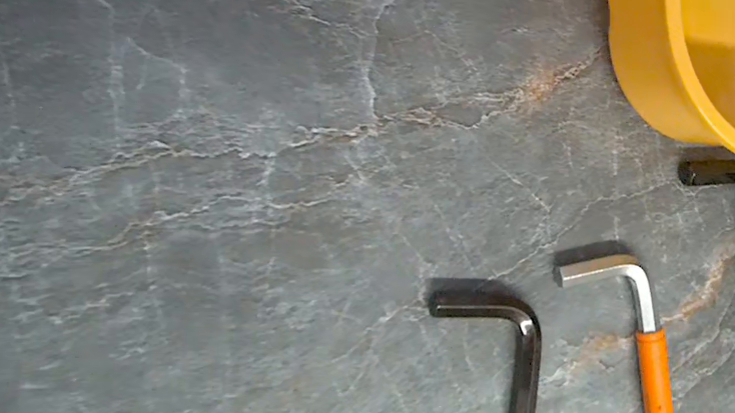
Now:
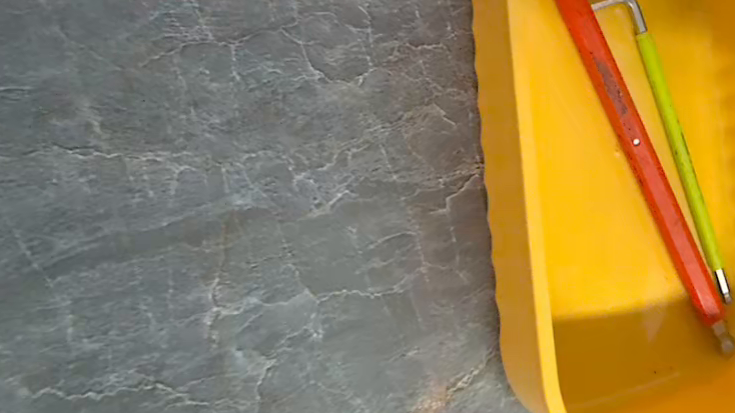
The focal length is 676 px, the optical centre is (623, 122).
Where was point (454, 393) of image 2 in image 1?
[561, 81]
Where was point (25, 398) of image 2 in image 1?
out of view
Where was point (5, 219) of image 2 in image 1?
out of view
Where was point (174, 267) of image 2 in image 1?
out of view
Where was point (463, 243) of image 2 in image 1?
out of view
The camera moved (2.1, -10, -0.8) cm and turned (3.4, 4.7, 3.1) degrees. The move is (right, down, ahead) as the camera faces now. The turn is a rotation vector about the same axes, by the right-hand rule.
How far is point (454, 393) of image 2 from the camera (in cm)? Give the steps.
Match in image 1: (561, 81)
Lens distortion: small, but non-square pixels can throw off triangulation
Depth ≈ 27.2 cm
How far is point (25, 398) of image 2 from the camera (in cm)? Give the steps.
Match in image 1: out of view, so can't triangulate
Depth ≈ 20.1 cm
